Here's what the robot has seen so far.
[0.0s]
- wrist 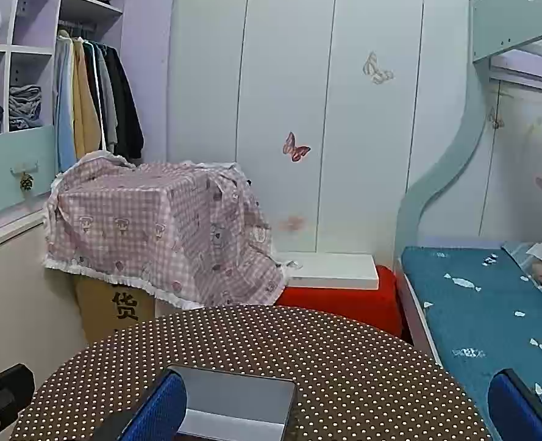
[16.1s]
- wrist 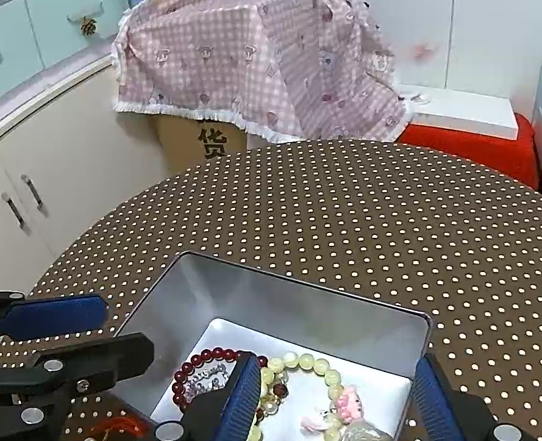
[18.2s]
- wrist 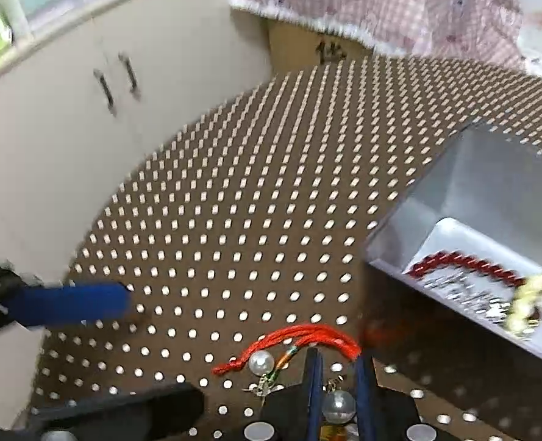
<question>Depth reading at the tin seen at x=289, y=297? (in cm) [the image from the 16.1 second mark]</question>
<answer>19</answer>
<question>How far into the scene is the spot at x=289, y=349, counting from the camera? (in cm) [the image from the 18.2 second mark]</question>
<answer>16</answer>
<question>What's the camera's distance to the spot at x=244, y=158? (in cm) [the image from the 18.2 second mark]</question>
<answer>26</answer>
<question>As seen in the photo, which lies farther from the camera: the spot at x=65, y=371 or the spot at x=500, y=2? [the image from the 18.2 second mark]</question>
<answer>spot at x=500, y=2</answer>
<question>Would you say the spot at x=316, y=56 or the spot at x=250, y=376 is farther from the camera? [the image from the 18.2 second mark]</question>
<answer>spot at x=316, y=56</answer>
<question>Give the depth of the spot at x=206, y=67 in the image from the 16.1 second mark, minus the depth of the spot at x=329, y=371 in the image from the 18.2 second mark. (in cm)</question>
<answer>77</answer>
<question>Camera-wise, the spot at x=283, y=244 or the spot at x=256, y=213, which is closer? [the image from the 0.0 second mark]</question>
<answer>spot at x=256, y=213</answer>
